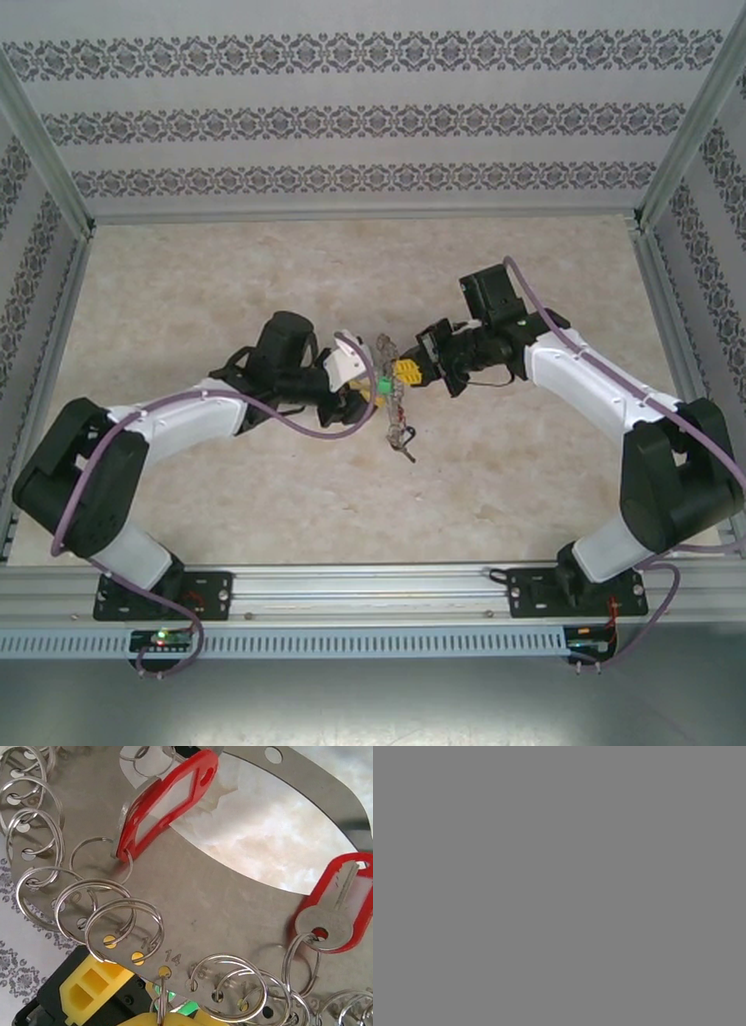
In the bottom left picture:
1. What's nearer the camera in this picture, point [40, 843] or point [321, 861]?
Point [40, 843] is closer.
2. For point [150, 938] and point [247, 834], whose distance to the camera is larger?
That would be point [247, 834].
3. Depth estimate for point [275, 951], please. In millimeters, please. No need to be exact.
About 115 mm from the camera.
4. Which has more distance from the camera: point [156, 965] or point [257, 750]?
Point [257, 750], I'd say.
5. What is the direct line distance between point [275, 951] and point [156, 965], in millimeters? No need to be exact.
Around 44 mm, point to point.
